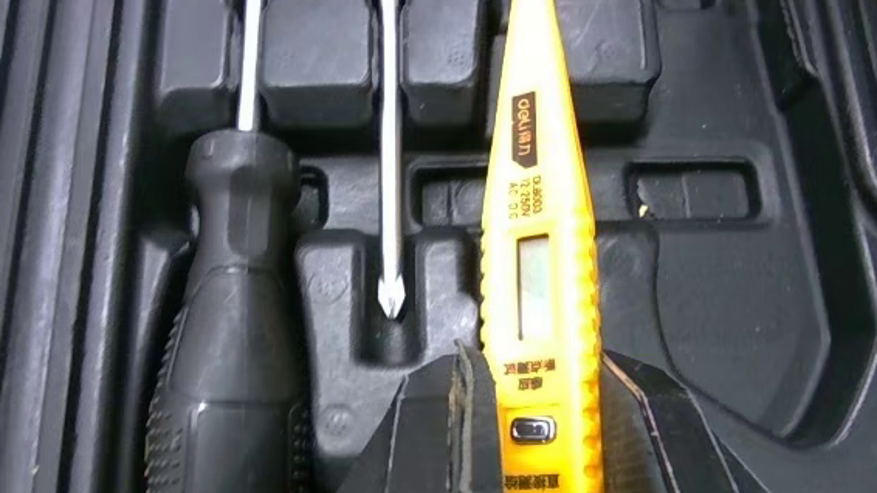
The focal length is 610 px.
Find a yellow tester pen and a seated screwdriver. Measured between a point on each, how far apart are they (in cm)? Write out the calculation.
Yellow tester pen: pixel (535, 265), depth ≈ 9.6 cm
Seated screwdriver: pixel (223, 424), depth ≈ 9.5 cm
Gap in the image plane ≈ 5.5 cm
Depth gap = 9.6 - 9.5 = 0.1 cm
Straight-line distance = √(gap in the image plane² + depth gap²) = √(5.5² + 0.1²) = 5.5 cm
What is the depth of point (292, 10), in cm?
12.0
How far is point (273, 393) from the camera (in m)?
0.099
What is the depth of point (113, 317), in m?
0.101
